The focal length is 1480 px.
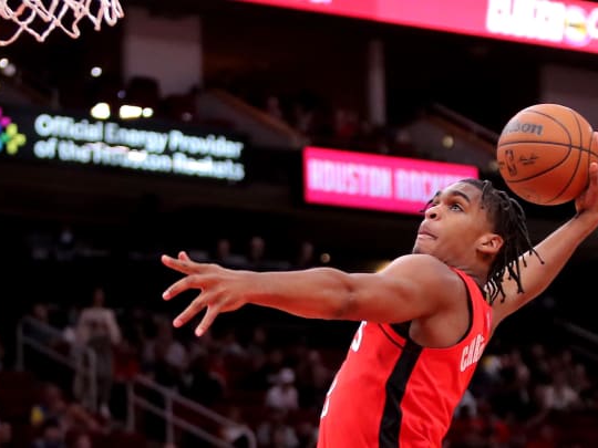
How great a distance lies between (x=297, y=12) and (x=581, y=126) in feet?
41.6

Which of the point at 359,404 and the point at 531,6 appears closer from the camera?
the point at 359,404

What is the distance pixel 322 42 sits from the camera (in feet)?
81.9

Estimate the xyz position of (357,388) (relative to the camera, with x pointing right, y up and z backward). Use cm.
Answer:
(17, -50, -444)

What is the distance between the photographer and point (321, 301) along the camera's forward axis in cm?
376

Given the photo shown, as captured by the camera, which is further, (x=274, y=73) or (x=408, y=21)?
(x=274, y=73)

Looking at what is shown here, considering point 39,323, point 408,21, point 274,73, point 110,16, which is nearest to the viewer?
point 110,16

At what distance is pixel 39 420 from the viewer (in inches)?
490

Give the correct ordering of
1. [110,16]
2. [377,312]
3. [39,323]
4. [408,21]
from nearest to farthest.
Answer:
[377,312]
[110,16]
[39,323]
[408,21]

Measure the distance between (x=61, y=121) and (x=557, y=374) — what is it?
6.66 metres

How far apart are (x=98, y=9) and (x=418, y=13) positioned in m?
12.0

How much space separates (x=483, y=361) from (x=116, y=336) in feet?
18.0

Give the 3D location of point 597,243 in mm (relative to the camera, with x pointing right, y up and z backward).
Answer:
(4793, -320, -23695)

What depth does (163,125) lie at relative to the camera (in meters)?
17.2

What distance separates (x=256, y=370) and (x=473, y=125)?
819cm

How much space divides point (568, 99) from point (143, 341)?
11.4 m

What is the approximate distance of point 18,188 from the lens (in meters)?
20.4

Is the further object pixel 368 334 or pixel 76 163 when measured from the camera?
pixel 76 163

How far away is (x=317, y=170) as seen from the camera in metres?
18.5

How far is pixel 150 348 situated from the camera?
588 inches

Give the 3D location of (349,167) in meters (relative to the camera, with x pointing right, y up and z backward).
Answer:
(0.63, 0.70, -18.46)

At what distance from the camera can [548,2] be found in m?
18.9

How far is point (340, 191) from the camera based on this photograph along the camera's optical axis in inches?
724
